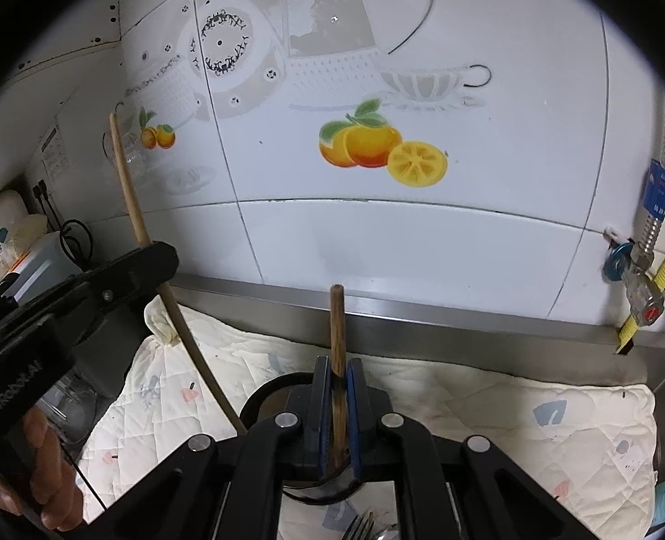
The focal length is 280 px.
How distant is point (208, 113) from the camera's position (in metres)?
0.214

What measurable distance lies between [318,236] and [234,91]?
159mm

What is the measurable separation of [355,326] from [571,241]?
0.232 meters

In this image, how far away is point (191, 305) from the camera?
1.242ft

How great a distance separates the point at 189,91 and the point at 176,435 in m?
0.403

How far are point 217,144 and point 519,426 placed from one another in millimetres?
440

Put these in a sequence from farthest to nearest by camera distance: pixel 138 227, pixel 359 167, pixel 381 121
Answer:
pixel 359 167 → pixel 381 121 → pixel 138 227

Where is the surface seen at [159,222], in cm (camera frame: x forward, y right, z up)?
(33.0, -23.8, 7.0)

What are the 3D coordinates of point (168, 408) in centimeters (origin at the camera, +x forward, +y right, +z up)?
(31.3, -23.8, -19.3)

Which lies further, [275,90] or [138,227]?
[275,90]

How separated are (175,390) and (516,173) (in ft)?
1.569

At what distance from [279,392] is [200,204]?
22.0 cm

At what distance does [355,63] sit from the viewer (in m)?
0.159

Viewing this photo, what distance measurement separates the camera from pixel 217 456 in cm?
6.0

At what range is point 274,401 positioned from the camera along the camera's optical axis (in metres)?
0.226

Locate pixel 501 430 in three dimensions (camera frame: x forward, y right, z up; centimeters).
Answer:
(23.5, 19.2, -17.8)

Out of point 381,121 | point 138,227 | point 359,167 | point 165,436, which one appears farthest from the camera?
point 165,436

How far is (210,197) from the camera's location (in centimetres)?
27.7

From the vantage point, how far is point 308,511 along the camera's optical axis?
20.5 cm

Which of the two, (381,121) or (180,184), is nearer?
(381,121)

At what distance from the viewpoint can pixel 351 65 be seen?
0.161m

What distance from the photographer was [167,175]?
0.902 ft

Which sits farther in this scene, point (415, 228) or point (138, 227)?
point (415, 228)
